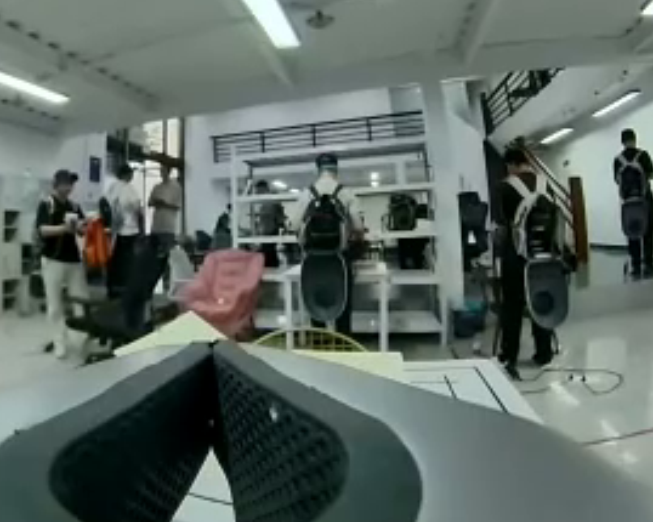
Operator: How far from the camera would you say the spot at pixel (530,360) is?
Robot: approximately 274.5cm
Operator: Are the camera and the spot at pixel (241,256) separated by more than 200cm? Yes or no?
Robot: yes
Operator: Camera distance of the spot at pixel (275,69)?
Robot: approximately 309.7cm
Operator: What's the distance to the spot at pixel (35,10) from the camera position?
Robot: approximately 167.2cm
